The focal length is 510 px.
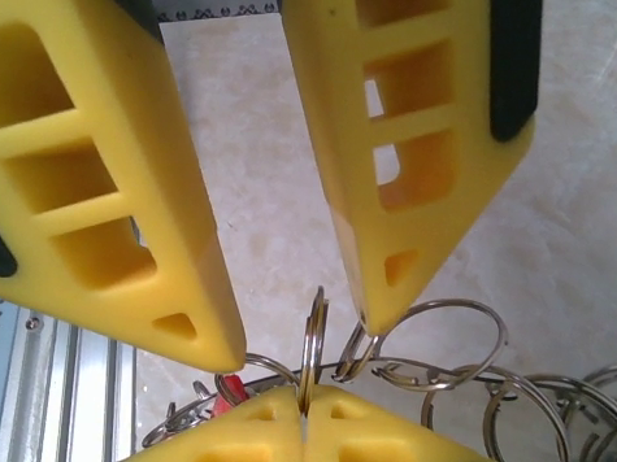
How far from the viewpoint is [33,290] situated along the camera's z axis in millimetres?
65

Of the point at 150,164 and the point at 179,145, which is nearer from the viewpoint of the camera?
the point at 150,164

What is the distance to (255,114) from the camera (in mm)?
513

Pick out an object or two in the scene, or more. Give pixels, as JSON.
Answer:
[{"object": "upright ring", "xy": [314, 325]}]

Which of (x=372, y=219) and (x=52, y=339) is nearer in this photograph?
(x=372, y=219)

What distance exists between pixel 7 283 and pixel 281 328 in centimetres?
32.8

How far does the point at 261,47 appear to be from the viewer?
575mm

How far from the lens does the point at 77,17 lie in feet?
0.166

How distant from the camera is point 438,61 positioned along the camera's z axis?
63mm

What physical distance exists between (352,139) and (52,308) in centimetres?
4.5

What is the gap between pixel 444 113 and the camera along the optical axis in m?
0.063

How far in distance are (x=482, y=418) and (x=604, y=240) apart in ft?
0.650

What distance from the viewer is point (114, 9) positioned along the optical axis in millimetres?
66

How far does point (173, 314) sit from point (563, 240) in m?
0.428

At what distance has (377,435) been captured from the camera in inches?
2.85

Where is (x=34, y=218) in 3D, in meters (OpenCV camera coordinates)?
(-0.033, -0.001, 0.060)

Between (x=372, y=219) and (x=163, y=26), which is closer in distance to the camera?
(x=372, y=219)

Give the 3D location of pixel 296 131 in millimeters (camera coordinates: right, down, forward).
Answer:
(-12, -98, 501)
